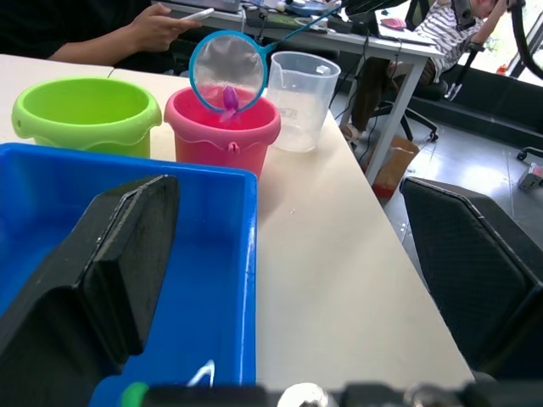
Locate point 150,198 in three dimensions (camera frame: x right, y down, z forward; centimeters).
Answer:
(-2.7, -0.1, 7.4)

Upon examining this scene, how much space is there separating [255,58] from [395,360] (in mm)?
286

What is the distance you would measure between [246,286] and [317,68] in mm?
387

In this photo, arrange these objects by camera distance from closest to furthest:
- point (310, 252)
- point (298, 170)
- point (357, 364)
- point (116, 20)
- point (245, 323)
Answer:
point (245, 323) → point (357, 364) → point (310, 252) → point (298, 170) → point (116, 20)

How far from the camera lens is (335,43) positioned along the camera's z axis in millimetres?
1119

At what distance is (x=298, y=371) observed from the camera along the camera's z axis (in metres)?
0.225

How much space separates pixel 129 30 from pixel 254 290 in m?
0.899

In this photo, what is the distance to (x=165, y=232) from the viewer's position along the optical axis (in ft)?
0.280

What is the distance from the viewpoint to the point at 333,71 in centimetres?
47.2

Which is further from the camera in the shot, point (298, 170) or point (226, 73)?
point (298, 170)

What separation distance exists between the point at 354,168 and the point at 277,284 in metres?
0.252

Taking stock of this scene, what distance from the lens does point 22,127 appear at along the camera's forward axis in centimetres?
26.1

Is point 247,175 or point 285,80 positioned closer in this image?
point 247,175

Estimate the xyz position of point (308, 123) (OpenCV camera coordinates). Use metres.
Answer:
(0.053, -0.108, 0.458)

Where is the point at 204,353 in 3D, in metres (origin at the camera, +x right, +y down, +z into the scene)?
(-0.043, 0.099, 0.216)

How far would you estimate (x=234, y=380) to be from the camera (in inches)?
5.84

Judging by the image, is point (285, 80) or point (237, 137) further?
point (285, 80)

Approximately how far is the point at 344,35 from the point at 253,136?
0.989 meters

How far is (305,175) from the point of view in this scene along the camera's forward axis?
43.6 cm

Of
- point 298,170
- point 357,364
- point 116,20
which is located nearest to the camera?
point 357,364

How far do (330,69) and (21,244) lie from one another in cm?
41.9

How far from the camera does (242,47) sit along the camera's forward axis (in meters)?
0.312

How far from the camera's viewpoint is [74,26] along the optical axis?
0.878 m
